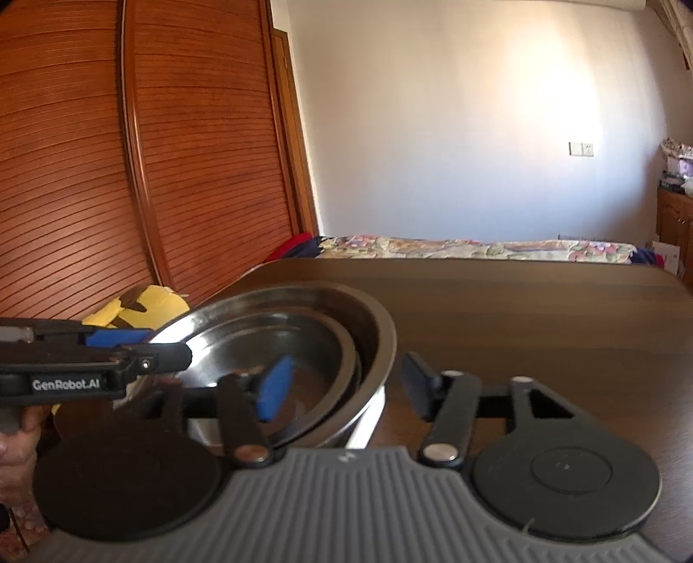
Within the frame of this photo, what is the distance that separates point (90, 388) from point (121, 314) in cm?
70.3

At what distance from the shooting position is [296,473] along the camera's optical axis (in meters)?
0.051

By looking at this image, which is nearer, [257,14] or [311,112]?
[257,14]

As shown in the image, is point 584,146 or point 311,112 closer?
point 584,146

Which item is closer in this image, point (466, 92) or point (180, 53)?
point (180, 53)

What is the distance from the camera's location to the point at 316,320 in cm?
18.1

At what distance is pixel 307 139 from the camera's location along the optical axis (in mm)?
2330

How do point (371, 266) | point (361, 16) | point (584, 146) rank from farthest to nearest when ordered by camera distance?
point (361, 16) > point (584, 146) > point (371, 266)

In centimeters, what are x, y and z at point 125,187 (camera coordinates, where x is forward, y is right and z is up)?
(74.6, -65.5, 28.6)

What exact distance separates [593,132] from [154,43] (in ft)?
7.503

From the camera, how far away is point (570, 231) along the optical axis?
5.637 ft

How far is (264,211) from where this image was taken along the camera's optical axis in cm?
126.4

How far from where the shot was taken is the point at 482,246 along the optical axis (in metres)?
1.297

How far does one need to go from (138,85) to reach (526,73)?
205.2cm

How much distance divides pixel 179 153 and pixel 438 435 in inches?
42.78

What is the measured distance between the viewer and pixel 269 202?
4.229 ft

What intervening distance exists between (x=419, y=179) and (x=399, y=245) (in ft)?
2.753

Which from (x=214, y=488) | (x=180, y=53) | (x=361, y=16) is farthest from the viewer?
(x=361, y=16)

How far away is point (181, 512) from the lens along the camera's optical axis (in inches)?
1.46

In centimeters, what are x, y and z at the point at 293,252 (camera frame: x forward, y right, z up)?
(132.3, -23.1, 13.2)

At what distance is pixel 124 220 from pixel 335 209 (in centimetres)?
183.6

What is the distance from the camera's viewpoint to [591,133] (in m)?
1.408

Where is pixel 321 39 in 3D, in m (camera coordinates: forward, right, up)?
(1.926, -0.207, 1.872)
